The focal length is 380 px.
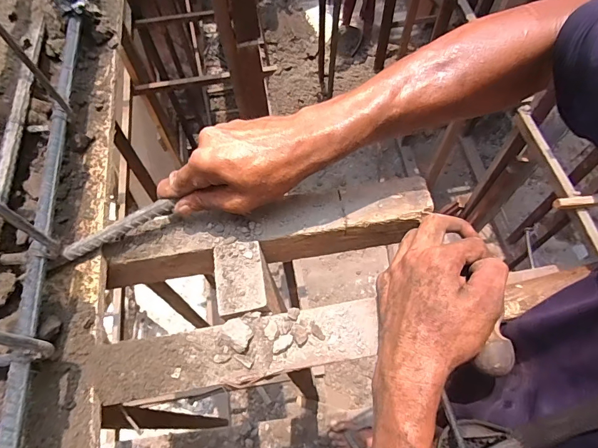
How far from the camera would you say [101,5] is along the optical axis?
0.523 meters

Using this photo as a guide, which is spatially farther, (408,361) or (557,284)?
(557,284)

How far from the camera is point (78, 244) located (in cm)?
35.6

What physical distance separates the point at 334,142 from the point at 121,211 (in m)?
1.539

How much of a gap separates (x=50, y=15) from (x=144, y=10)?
2343mm

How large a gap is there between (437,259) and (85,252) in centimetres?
31.1

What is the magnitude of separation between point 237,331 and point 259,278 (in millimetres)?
55

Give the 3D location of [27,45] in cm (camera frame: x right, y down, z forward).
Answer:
(-30.9, -20.3, 43.7)

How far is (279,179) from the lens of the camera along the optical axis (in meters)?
0.331

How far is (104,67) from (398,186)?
0.387m

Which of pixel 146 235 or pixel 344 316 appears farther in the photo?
pixel 146 235

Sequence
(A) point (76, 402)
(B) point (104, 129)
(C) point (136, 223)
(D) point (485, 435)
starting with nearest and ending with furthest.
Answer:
(D) point (485, 435)
(A) point (76, 402)
(C) point (136, 223)
(B) point (104, 129)

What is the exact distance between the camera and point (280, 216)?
394 millimetres

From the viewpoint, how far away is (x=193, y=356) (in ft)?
1.105

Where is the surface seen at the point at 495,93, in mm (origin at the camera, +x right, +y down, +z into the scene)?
(172, -114, 336)

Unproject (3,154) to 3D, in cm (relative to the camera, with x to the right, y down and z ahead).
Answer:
(-28.7, -6.8, 37.3)

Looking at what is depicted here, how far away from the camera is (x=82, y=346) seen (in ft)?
1.079

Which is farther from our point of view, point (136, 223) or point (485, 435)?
point (136, 223)

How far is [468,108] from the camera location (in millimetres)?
348

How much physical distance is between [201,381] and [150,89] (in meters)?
2.020

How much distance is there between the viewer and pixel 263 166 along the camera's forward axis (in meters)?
0.322

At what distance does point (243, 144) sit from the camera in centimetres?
32.4

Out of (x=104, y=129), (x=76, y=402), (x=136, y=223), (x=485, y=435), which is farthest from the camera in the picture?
(x=104, y=129)
